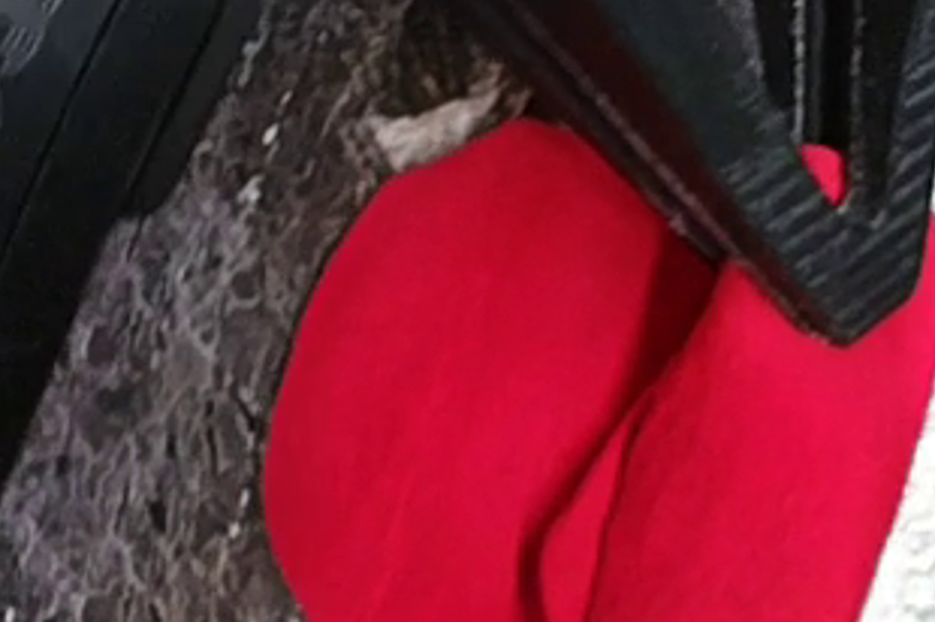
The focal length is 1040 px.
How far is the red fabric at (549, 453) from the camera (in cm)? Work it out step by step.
True span ≈ 7.8 cm
Edges: (291, 377), (878, 551)
Span in the image = sqrt((878 - 291)^2 + (551 - 377)^2) = 612 px
Distance = focal length * true span / span in the image = 1040 * 7.8 / 612 = 13.3 cm
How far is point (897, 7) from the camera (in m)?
0.11
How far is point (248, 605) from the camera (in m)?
0.14
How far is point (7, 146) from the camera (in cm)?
6.2
